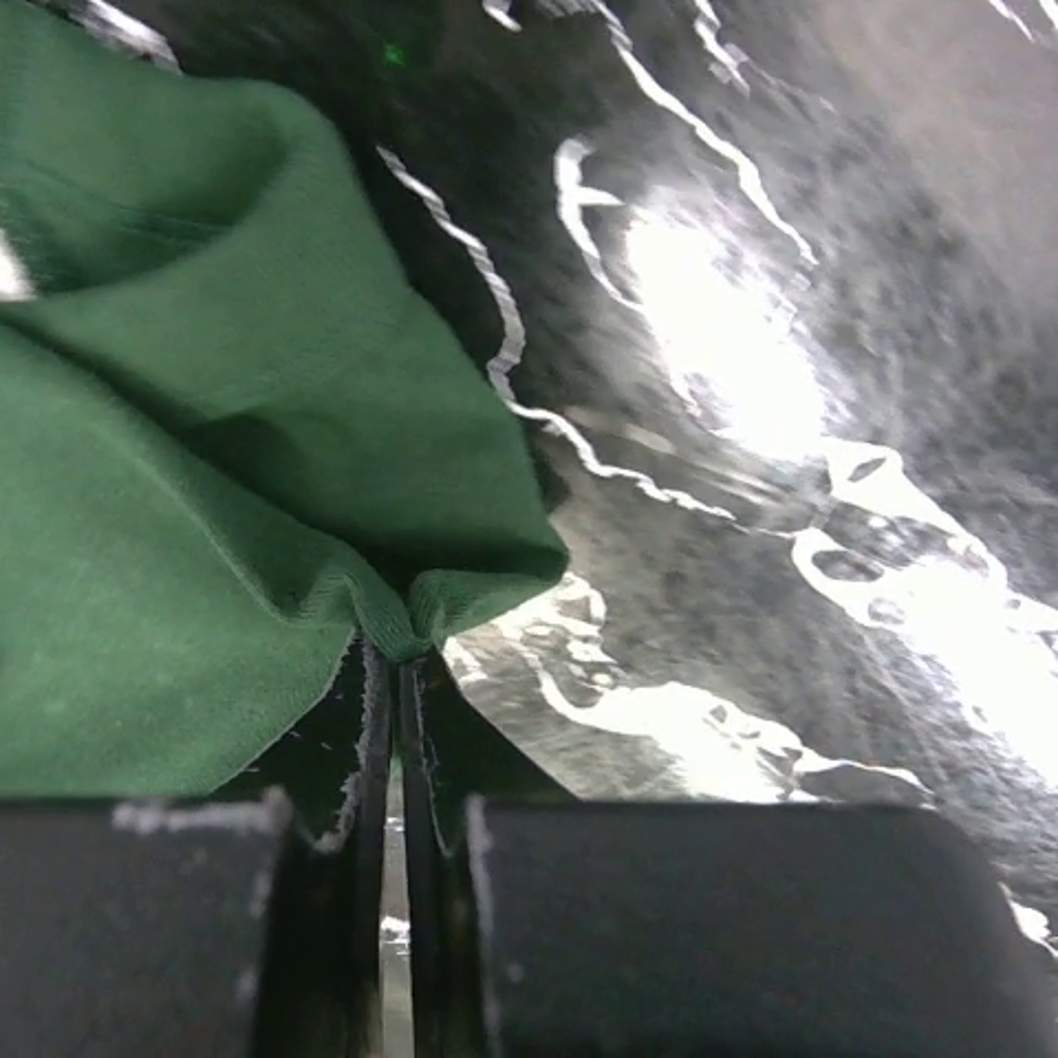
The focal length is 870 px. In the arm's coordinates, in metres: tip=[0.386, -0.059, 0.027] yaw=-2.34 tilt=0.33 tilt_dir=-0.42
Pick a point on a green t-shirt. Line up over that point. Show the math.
Green t-shirt: at (67, 541)
Spot straight below the gripper: (407, 592)
Gap right in the image: about -0.058 m
Gap up in the image: about 0.016 m
Image right, in the arm's axes = (cos(yaw), sin(yaw)) = (cos(-2.34), sin(-2.34)) = (-0.696, -0.718)
Image up, in the arm's axes = (-sin(yaw), cos(yaw)) = (0.718, -0.696)
Move = gap right * image right + gap up * image up = -0.058 * (-0.696, -0.718) + 0.016 * (0.718, -0.696) = (0.052, 0.031) m
New position = tip + move = (0.386, -0.059) + (0.052, 0.031) = (0.438, -0.028) m
Length of the move = sqrt(0.052^2 + 0.031^2) = 0.061 m
Lined up to begin with (within 0.02 m)? 0.061 >= 0.02, so no
